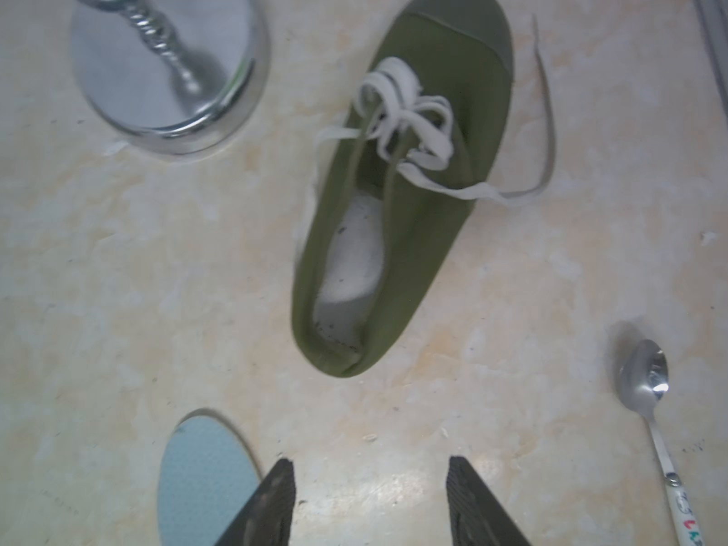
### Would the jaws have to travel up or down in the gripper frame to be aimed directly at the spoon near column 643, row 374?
It's down.

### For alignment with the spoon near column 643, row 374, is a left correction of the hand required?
nope

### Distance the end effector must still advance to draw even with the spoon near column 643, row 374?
10.3 centimeters more.

